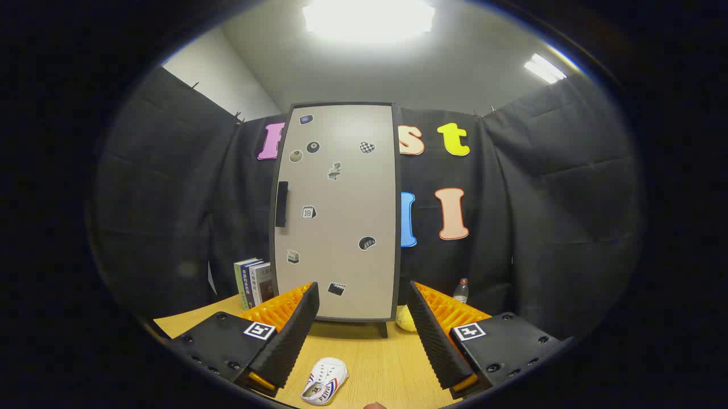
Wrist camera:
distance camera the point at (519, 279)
Depth: 27.3 in.
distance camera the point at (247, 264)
Depth: 23.2 in.
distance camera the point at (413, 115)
Depth: 38.3 in.
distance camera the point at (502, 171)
Depth: 33.3 in.
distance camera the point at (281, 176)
Depth: 20.2 in.
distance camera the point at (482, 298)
Depth: 31.9 in.
